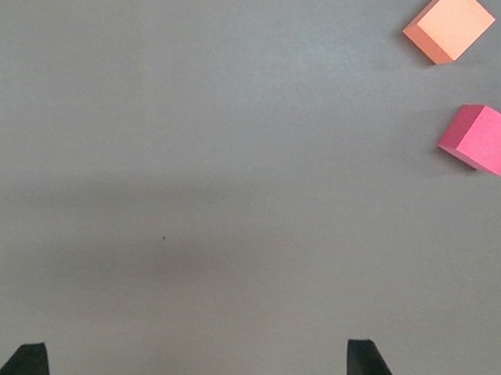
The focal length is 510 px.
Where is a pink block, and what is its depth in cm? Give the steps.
Pixel: (480, 137)
Edge pixels: (468, 163), (500, 112)
Span in pixels = √((500 − 468)² + (163 − 112)²) = 60 px
Real span ≈ 6.6 cm
Distance = focal length × real span / span in pixels = 510 × 6.6 / 60 = 56.1 cm
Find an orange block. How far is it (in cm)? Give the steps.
Pixel: (454, 20)
Edge pixels: (427, 4), (470, 45)
Span in pixels = √((470 − 427)² + (45 − 4)²) = 59 px
Real span ≈ 6.5 cm
Distance = focal length × real span / span in pixels = 510 × 6.5 / 59 = 56.2 cm
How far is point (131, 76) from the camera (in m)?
0.633
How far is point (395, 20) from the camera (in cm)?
61.0
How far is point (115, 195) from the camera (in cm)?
65.2
